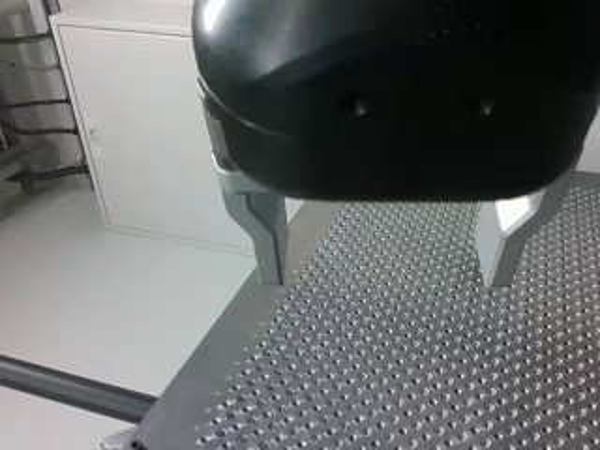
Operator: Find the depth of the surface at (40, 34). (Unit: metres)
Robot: Its depth is about 1.906 metres.
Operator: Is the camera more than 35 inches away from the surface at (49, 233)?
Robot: yes
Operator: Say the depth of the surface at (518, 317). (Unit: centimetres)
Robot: Maybe 60.6 centimetres.
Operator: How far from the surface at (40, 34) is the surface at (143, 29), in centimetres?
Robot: Around 52.5 centimetres, point to point.
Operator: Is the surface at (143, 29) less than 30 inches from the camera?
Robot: no
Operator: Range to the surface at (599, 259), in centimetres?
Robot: It's roughly 69.3 centimetres from the lens.
